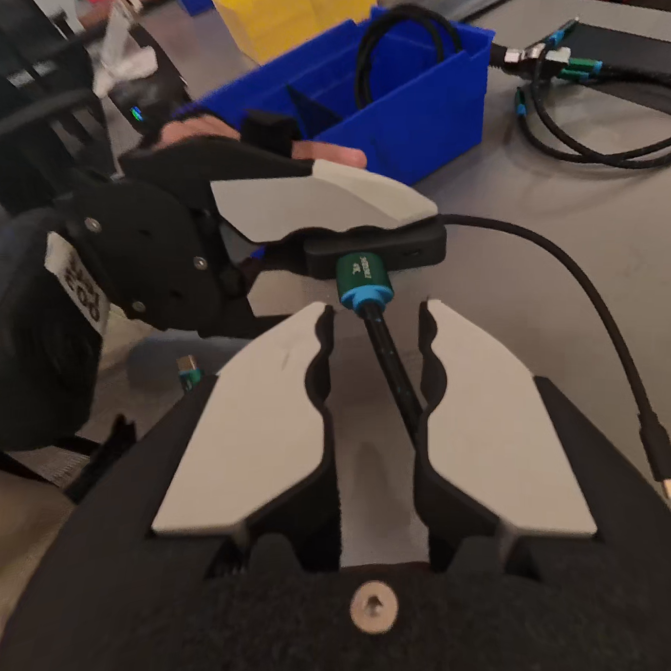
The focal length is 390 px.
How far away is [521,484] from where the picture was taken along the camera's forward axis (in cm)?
6.5

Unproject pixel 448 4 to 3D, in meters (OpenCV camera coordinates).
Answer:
(0.199, -0.563, 0.652)

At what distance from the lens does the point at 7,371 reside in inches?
4.52

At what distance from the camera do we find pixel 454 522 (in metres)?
0.068

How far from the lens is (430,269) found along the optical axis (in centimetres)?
34.3

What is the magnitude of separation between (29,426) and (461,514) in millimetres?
126

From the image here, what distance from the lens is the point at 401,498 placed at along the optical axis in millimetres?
243

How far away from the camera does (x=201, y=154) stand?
15.3 centimetres

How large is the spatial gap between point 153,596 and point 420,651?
0.119ft

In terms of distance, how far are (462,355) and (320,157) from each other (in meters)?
0.120

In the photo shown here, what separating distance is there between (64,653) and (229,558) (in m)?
0.021

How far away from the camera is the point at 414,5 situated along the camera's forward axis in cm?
40.5

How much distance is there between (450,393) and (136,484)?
63mm

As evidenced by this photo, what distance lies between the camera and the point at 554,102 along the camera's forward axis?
42.0cm

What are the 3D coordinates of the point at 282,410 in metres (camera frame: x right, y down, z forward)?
(-0.010, 0.016, 0.085)

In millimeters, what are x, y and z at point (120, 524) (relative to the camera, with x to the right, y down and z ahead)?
(-33, 30, 66)

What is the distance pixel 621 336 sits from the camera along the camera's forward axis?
230 millimetres

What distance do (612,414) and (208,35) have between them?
4.240 ft
